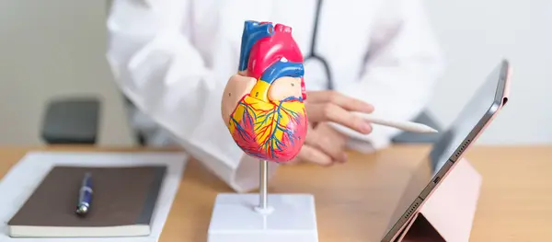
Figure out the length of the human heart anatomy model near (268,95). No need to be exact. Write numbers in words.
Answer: Thirteen centimetres
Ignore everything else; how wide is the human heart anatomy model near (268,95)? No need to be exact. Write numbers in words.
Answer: Eight centimetres
